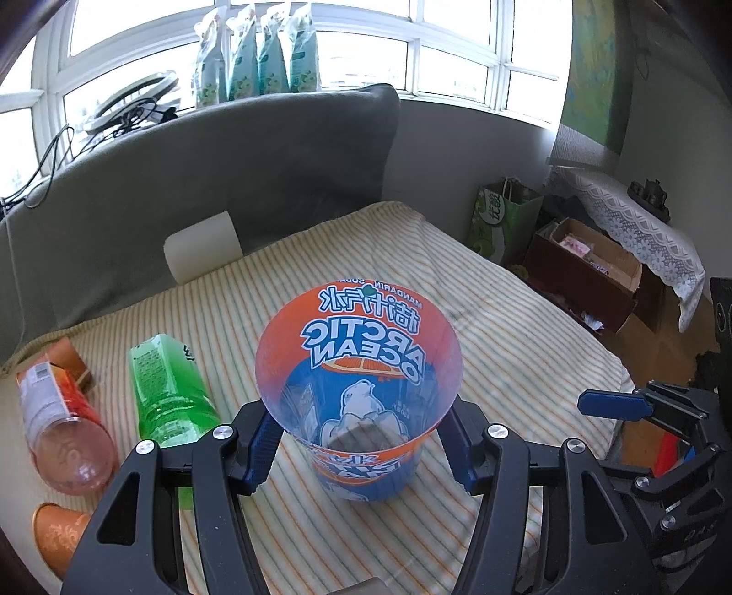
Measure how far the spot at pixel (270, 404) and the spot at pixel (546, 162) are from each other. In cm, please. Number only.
98.1
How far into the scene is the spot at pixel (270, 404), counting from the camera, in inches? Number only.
3.3
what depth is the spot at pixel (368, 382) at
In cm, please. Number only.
13.0
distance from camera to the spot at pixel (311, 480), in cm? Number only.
15.9
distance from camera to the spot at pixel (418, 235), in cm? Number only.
36.6
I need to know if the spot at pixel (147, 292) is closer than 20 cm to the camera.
no
